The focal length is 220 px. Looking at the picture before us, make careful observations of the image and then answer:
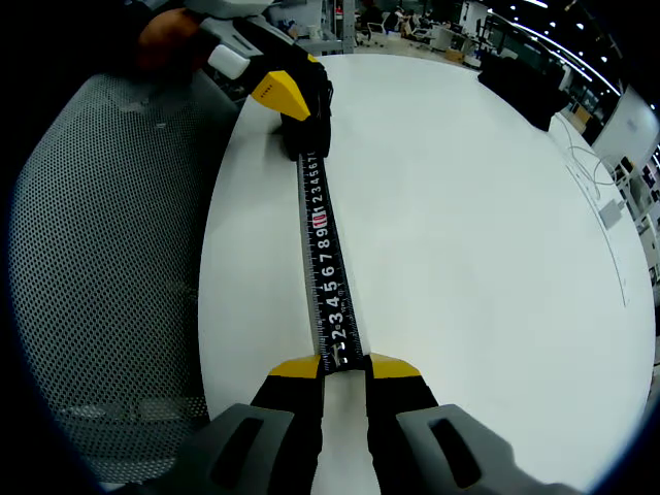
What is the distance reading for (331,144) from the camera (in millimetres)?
204

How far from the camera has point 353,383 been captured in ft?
0.383

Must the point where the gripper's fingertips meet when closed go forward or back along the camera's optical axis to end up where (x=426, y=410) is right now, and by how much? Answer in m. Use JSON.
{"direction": "back", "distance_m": 0.071}

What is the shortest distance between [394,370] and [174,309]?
16.4 centimetres

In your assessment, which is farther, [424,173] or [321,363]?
[424,173]

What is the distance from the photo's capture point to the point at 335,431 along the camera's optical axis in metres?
0.103

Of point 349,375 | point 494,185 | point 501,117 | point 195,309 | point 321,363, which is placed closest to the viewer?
point 321,363

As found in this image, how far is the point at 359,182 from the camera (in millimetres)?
181

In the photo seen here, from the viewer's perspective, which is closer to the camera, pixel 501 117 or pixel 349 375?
pixel 349 375

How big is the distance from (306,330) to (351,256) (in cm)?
5.9

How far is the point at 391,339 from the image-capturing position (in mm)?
128

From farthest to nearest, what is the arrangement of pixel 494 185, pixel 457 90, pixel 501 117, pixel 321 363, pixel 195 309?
pixel 457 90 > pixel 501 117 > pixel 494 185 > pixel 195 309 > pixel 321 363

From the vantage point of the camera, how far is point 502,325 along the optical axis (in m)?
0.125

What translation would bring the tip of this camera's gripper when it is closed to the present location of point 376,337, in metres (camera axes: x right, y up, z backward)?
(0.020, 0.009, -0.003)

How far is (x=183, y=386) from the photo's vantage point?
4.34 inches

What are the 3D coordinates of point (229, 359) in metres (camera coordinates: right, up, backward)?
(-0.074, -0.072, -0.123)

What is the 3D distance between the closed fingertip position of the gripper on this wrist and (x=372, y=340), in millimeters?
19

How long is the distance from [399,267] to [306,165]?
4.66 inches

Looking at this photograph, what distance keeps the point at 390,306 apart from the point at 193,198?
0.681 ft

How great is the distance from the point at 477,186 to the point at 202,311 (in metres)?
0.268

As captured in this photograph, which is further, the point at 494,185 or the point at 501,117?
the point at 501,117

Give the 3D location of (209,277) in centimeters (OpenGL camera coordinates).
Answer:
(-9.9, -1.9, -14.7)

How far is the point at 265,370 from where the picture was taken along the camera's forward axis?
4.75 inches

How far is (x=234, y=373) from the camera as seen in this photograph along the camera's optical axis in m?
0.119

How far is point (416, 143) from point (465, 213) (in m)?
0.096

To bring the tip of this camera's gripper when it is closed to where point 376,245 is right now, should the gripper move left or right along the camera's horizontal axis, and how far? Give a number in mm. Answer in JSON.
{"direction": "right", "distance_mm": 23}

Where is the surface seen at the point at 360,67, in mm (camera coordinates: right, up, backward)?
(44, 375, -323)
